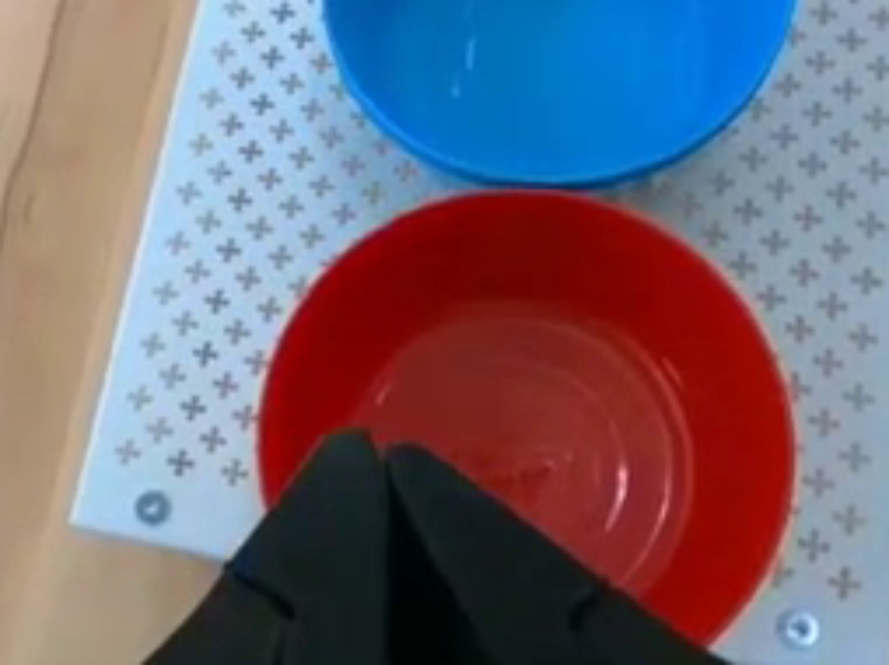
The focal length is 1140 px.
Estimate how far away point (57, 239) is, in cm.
49.8
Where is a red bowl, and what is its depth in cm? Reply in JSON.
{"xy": [516, 334], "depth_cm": 29.2}
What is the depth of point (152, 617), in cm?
44.3
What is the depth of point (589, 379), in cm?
28.7
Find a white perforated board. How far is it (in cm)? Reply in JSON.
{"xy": [285, 176], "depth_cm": 34.1}
